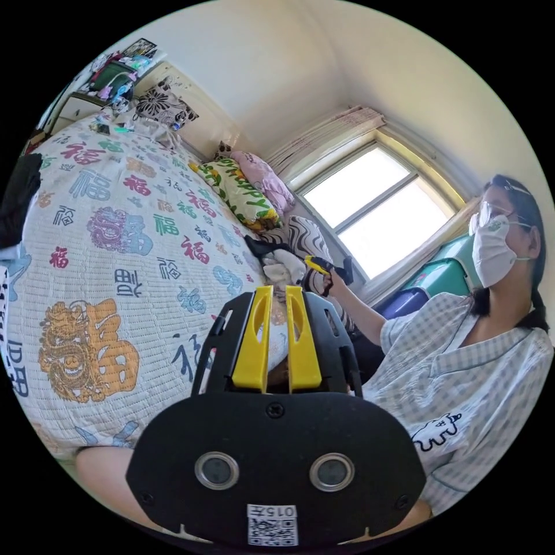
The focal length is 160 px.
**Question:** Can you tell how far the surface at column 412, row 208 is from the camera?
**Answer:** about 4.6 ft

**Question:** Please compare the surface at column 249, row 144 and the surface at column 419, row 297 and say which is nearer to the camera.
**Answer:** the surface at column 419, row 297

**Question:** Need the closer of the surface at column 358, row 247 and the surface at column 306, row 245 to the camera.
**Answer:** the surface at column 306, row 245

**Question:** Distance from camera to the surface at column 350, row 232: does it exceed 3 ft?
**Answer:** yes

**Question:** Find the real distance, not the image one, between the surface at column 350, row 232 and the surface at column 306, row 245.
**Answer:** about 2.9 ft

